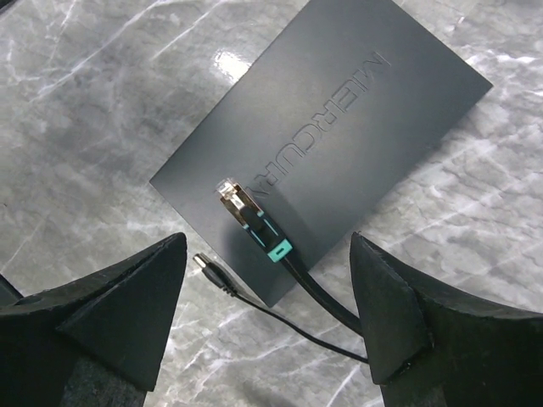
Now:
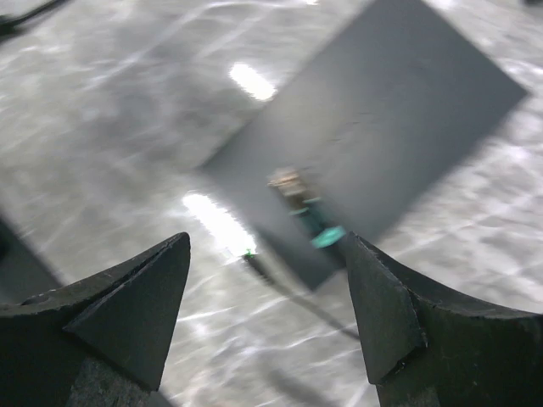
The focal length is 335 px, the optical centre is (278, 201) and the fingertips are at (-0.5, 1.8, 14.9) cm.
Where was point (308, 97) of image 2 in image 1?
[258, 99]
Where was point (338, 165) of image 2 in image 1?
[292, 171]
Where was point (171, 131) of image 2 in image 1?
[125, 140]
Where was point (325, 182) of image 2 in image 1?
[279, 189]
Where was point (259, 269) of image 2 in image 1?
[225, 280]
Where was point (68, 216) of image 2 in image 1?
[27, 233]
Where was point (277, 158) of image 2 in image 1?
[229, 165]
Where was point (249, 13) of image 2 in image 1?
[198, 9]
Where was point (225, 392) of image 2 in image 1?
[197, 404]
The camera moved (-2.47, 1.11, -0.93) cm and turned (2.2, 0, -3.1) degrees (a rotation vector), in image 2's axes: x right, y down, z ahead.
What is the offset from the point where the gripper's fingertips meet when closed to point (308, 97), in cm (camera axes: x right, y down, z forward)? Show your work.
Same point in image 1: (258, 99)
Lens distortion: small
With the camera's turn undone = (258, 99) rotated by (-2.2, 0, 3.1) degrees = (263, 112)
Shift in x = 263 - 308 = -45 px
Pixels from centre = 263 - 278 = -15 px
Depth = (focal length · move right - pixels from centre · move ahead) / shift = (335 · (-2.47) - (-15) · (-0.93)) / (-45) = (-827.45 - 13.95) / (-45) = -841.4 / (-45) = 18.7 cm
Right of the camera = (x - centre x) · depth / focal length = (308 - 278) · 18.7 / 335 = 1.7 cm
Down from the camera = (y - centre y) · depth / focal length = (97 - 201) · 18.7 / 335 = -5.8 cm
Offset = (right, down, depth) - fingertips = (1.7, -5.8, 18.7) - (-0.5, 1.8, 14.9) = (2.2, -7.6, 3.8) cm
Between the fingers? no
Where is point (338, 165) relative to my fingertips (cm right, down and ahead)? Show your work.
Same point in image 1: (292, 171)
Lens distortion: small
With the camera's turn undone = (292, 171) rotated by (-2.2, 0, 3.1) degrees = (293, 185)
Shift in x = 293 - 338 = -45 px
Pixels from centre = 293 - 278 = 15 px
Depth = (focal length · move right - pixels from centre · move ahead) / shift = (335 · (-2.47) - 15 · (-0.93)) / (-45) = (-827.45 - (-13.95)) / (-45) = -813.5 / (-45) = 18.1 cm
Right of the camera = (x - centre x) · depth / focal length = (338 - 278) · 18.1 / 335 = 3.2 cm
Down from the camera = (y - centre y) · depth / focal length = (165 - 201) · 18.1 / 335 = -1.9 cm
Offset = (right, down, depth) - fingertips = (3.2, -1.9, 18.1) - (-0.5, 1.8, 14.9) = (3.7, -3.7, 3.2) cm
Between the fingers? no
